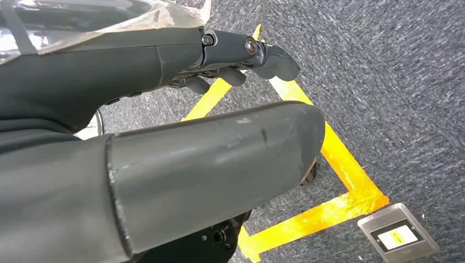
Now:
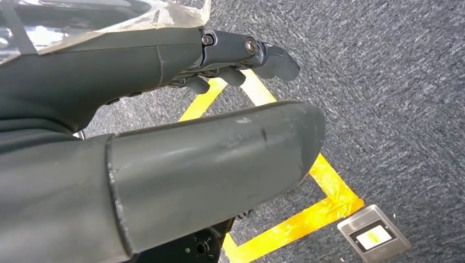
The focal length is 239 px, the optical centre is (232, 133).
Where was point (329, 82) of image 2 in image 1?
[360, 69]
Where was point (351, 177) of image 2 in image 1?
[376, 173]
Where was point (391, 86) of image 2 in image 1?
[431, 75]
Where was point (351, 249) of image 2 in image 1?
[371, 248]
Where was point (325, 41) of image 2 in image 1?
[359, 24]
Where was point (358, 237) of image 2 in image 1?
[380, 236]
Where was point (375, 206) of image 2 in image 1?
[401, 204]
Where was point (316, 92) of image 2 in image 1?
[344, 79]
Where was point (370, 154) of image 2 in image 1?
[400, 149]
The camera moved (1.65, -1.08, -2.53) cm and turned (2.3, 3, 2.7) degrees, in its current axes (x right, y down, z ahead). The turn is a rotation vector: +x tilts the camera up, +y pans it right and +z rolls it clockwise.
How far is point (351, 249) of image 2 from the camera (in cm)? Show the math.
Same point in image 1: (371, 248)
Lens distortion: small
With the camera's turn undone = (371, 248) rotated by (-2.3, -3, -2.7) degrees = (363, 250)
Shift in x = 363 - 351 = 12 px
Pixels from centre = 363 - 232 = 131 px
Depth = (focal length × move right - pixels from centre × move ahead) / shift = (239 × 1.65 - 131 × (-2.53)) / 12 = (394.35 - (-331.43)) / 12 = 725.78 / 12 = 60.5 cm
